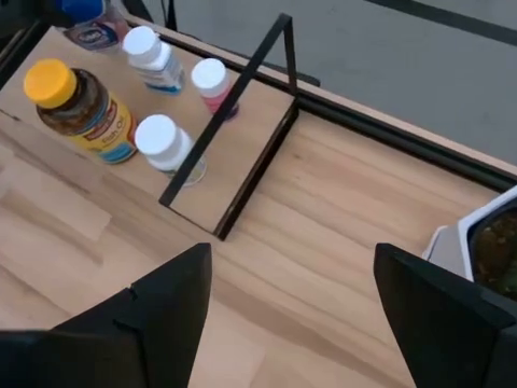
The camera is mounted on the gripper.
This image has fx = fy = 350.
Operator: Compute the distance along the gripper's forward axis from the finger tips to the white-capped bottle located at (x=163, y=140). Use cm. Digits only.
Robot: 24.5
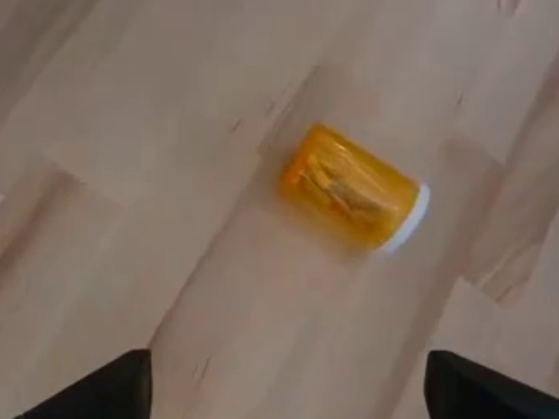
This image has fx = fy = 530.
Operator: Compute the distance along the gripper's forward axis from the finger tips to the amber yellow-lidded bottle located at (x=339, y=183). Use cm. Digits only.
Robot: 16.5
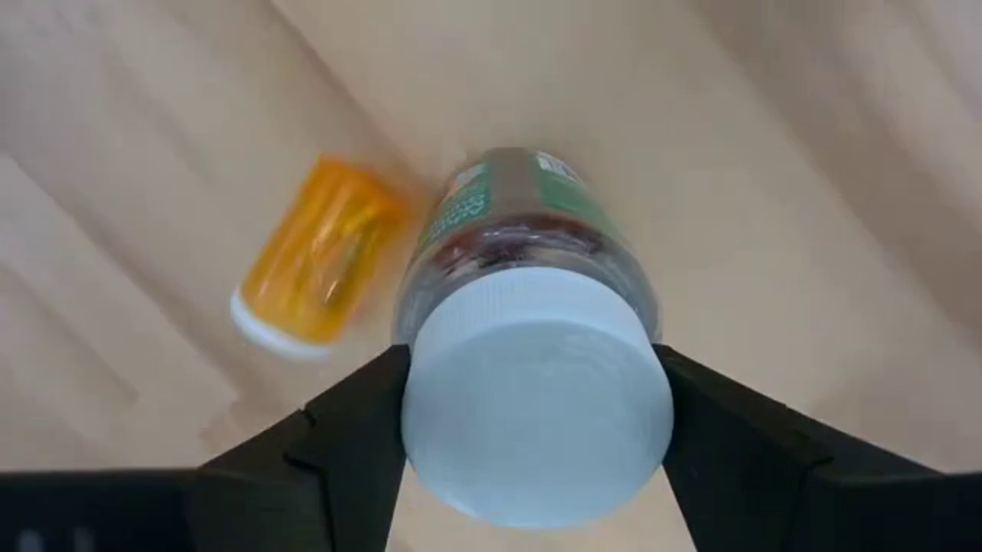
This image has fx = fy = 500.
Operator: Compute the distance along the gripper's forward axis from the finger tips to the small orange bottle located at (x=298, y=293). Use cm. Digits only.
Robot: 7.1
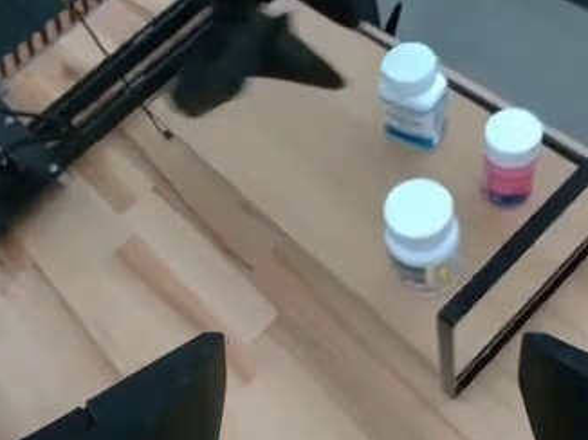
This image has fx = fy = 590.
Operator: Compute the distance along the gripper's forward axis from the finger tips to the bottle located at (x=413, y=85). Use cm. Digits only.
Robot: 35.6
